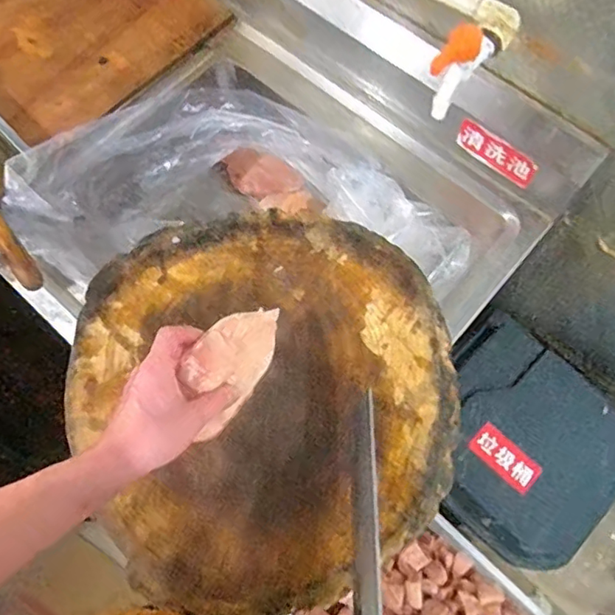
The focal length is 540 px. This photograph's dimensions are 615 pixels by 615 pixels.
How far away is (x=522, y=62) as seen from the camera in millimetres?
627

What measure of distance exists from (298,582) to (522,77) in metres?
0.607

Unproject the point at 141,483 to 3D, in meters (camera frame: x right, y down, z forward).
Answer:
(-0.170, 0.180, 0.558)

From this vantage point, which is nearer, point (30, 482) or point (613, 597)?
point (30, 482)

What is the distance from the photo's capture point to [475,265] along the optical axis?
2.420 feet

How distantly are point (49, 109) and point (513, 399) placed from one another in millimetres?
914

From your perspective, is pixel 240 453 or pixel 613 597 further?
pixel 613 597

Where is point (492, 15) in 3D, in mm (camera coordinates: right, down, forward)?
(190, -301, 560)

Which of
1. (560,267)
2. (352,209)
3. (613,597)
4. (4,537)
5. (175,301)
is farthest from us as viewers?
(613,597)

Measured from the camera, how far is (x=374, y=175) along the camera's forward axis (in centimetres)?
76.8

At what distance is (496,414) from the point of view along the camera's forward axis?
1010 mm

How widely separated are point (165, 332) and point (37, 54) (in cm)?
58.4

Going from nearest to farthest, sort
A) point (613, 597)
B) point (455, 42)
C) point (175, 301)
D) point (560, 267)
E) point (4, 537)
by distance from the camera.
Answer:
point (4, 537) < point (455, 42) < point (175, 301) < point (560, 267) < point (613, 597)

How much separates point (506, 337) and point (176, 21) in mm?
779

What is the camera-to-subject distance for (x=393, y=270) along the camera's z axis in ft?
2.078

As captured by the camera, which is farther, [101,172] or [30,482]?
[101,172]

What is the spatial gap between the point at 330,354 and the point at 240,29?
561 millimetres

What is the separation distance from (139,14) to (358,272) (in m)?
0.578

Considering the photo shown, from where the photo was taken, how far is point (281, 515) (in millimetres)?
550

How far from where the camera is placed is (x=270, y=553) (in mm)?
534

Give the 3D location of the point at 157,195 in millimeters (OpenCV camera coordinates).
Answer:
(-260, -194, 942)

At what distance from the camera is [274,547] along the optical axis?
21.14 inches

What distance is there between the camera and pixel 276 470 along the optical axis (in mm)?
568
